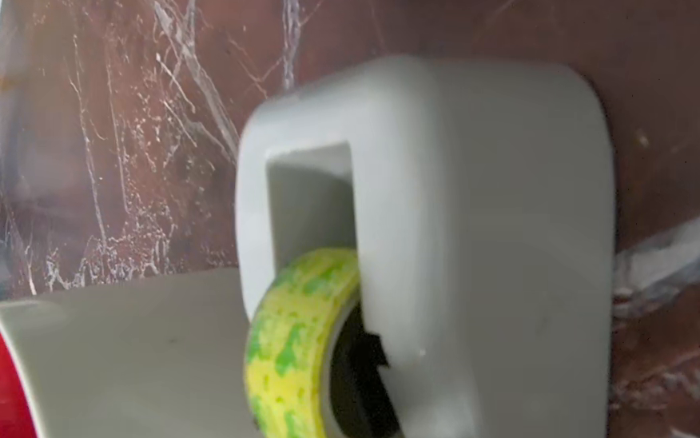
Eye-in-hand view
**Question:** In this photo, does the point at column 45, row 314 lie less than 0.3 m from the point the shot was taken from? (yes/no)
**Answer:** Yes

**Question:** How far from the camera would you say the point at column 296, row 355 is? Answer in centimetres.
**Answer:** ~7.9 cm

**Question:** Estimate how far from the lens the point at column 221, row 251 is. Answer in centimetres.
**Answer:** ~21.1 cm

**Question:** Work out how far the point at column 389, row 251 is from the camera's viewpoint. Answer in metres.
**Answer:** ~0.077 m

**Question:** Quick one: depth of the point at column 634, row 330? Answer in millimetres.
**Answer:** ~100 mm

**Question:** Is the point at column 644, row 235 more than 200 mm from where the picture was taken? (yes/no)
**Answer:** No

